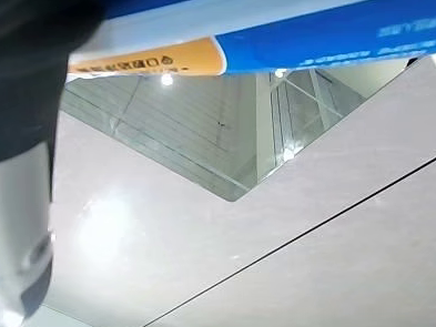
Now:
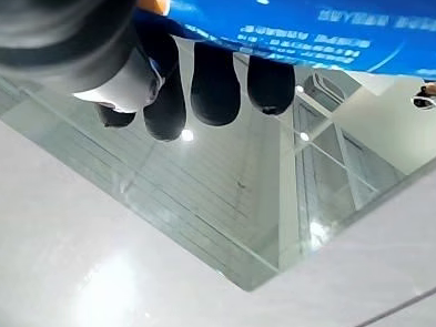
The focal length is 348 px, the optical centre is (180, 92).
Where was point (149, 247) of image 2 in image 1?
[141, 175]
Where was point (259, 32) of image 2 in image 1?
moved
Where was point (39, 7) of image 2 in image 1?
on the gripper
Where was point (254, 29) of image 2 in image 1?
moved
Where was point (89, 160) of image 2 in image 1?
[76, 101]
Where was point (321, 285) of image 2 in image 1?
[294, 190]
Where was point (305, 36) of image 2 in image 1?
moved
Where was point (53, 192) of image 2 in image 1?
hidden
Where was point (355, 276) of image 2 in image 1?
[322, 180]
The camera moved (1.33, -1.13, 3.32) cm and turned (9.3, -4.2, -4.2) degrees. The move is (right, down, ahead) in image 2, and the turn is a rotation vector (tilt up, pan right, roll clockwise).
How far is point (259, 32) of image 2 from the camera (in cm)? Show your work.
In image 1: it moved, so can't triangulate
Depth by eye ≈ 9.8 cm
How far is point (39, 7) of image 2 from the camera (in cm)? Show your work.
In image 1: it moves with the camera, so can't triangulate
Depth by eye ≈ 6.2 cm
